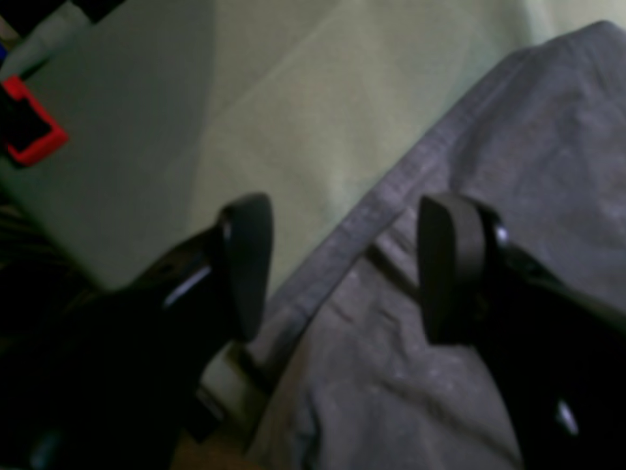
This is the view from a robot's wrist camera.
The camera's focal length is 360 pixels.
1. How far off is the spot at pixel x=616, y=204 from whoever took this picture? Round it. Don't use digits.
Twenty centimetres.
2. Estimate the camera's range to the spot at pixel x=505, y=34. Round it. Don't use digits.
Twenty-three centimetres.
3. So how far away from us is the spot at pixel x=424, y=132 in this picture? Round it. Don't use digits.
Twenty-one centimetres.
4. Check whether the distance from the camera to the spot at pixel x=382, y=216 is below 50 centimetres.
Yes.
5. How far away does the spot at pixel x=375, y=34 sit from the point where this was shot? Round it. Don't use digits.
Twenty-three centimetres.
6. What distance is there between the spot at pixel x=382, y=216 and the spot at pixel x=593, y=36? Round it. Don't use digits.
Twenty centimetres.
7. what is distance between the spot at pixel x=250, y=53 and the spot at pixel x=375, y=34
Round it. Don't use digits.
Eight centimetres.
